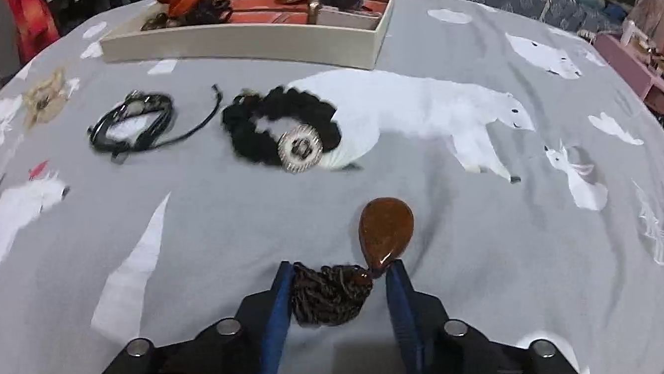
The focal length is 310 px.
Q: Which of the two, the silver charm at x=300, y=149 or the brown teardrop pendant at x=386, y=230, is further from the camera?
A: The silver charm sits farther back.
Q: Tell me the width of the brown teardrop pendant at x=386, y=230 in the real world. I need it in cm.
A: Close to 2.3 centimeters.
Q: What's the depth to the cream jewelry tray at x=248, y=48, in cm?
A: I'd say 23.6 centimeters.
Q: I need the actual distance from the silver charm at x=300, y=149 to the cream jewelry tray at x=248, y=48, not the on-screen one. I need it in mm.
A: They're about 142 millimeters apart.
